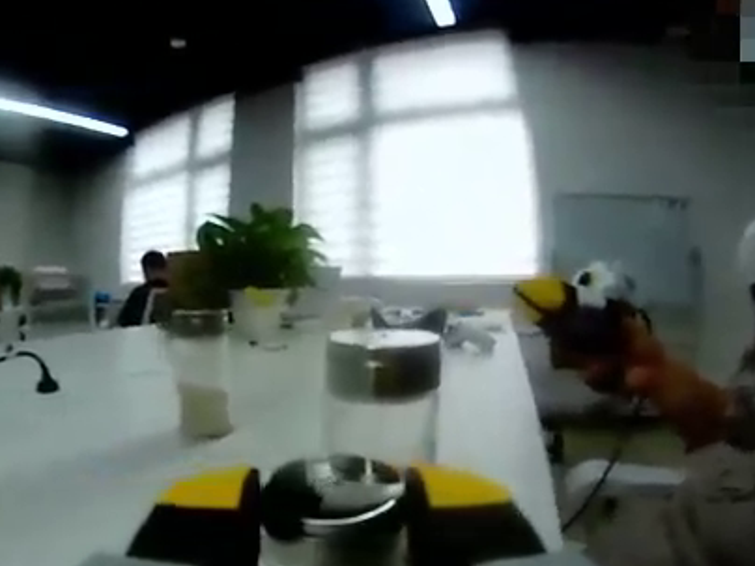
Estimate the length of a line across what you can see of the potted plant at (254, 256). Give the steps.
True size ≈ 28.2 cm
Opposite edges: (227, 290), (291, 212)
Apparent size = sqrt((291 - 227)^2 + (290 - 212)^2) = 101 px
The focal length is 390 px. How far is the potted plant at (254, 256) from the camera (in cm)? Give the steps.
Distance = focal length * true size / apparent size = 390 * 28.2 / 101 = 108.9 cm
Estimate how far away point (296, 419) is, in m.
0.41
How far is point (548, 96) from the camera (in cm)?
205.5
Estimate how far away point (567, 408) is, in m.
1.21
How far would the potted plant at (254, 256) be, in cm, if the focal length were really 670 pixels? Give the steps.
Distance = focal length * true size / apparent size = 670 * 28.2 / 101 = 187.1 cm
